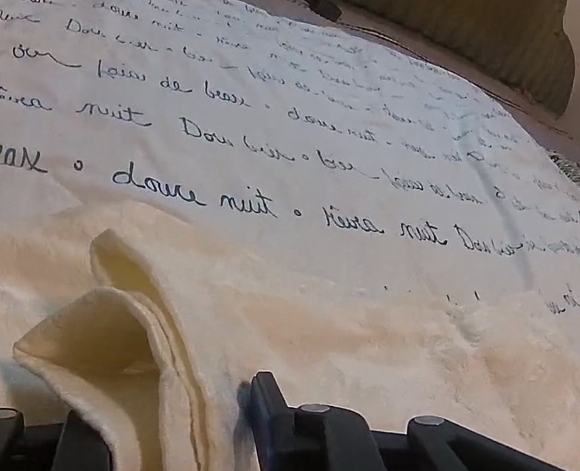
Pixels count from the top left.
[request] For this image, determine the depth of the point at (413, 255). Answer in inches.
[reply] Approximately 12.7 inches.
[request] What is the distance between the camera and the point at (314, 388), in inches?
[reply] That's 6.8 inches.
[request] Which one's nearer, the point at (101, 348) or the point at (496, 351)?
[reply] That's the point at (101, 348).
